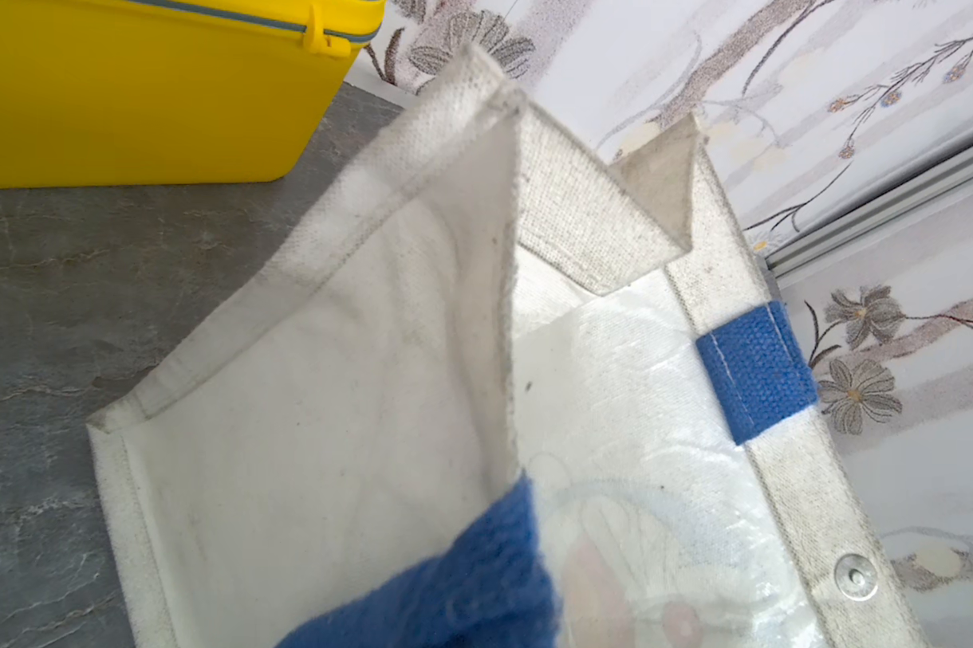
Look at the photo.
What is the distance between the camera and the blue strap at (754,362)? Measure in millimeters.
206 millimeters.
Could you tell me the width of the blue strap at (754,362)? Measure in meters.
0.035 meters.
